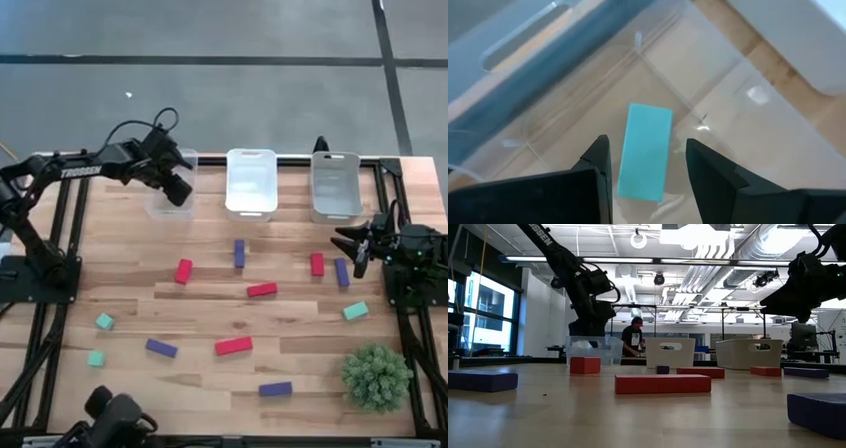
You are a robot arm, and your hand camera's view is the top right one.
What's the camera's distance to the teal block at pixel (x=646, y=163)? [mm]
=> 130 mm
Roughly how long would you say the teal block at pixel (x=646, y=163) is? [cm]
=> 6.0 cm
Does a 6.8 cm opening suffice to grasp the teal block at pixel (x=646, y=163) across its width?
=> yes
